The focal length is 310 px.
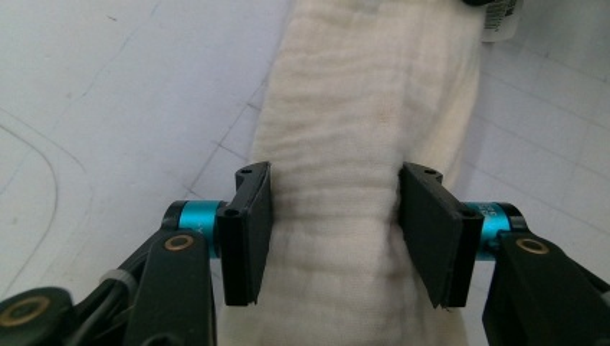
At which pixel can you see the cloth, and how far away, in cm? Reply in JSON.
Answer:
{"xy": [338, 144], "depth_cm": 8.9}

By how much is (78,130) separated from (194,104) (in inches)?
1.78

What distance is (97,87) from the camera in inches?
4.88

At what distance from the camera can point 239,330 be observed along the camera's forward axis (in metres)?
0.086

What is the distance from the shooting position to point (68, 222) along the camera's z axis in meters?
0.110

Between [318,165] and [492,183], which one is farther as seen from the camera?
[492,183]

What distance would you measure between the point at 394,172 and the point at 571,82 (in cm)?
10.0

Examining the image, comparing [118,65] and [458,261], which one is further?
[118,65]

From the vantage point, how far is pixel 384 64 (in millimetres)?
96

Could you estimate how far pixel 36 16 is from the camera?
0.132 m

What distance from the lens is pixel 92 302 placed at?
0.181 ft

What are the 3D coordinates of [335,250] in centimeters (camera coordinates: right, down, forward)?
(0.8, 2.0, 8.3)

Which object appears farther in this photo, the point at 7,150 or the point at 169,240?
the point at 7,150

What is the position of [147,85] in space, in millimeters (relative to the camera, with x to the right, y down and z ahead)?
(-63, -35, 124)

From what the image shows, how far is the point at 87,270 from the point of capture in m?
0.105

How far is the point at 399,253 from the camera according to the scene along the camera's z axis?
0.084 metres

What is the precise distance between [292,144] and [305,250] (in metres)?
0.031

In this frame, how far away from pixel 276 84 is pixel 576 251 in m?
0.119
